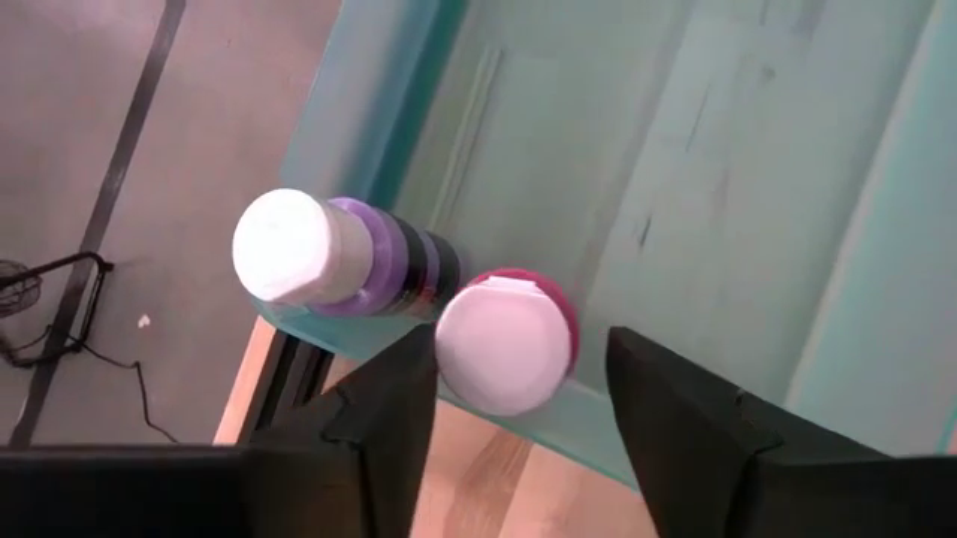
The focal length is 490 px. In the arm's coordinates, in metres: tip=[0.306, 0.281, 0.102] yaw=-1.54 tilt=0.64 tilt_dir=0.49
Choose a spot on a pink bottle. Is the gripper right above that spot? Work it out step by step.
Pink bottle: pixel (507, 339)
Where the gripper would land: (526, 357)
Offset right in the picture ≈ 0.002 m
Offset up in the picture ≈ 0.002 m
Picture right, in the arm's axes = (cos(yaw), sin(yaw)) = (cos(-1.54), sin(-1.54)) = (0.031, -1.000)
Picture up, in the arm's axes = (-sin(yaw), cos(yaw)) = (1.000, 0.031)
Move = offset right * picture right + offset up * picture up = 0.002 * (0.031, -1.000) + 0.002 * (1.000, 0.031) = (0.002, -0.002) m
Goal = tip + move = (0.306, 0.281) + (0.002, -0.002) = (0.308, 0.279) m
Distance to move = sqrt(0.002^2 + (-0.002)^2) = 0.003 m
Lined up (within 0.02 m)? 0.003 < 0.02, so yes
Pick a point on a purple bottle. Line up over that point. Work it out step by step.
Purple bottle: pixel (322, 260)
Where the gripper would land: (526, 357)
Offset right in the picture ≈ -0.039 m
Offset up in the picture ≈ 0.020 m
Picture right, in the arm's axes = (cos(yaw), sin(yaw)) = (cos(-1.54), sin(-1.54)) = (0.031, -1.000)
Picture up, in the arm's axes = (-sin(yaw), cos(yaw)) = (1.000, 0.031)
Move = offset right * picture right + offset up * picture up = -0.039 * (0.031, -1.000) + 0.020 * (1.000, 0.031) = (0.019, 0.040) m
Goal = tip + move = (0.306, 0.281) + (0.019, 0.040) = (0.325, 0.321) m
Distance to move = sqrt(0.019^2 + 0.040^2) = 0.044 m
Lined up already (within 0.02 m)? 0.044 >= 0.02, so no
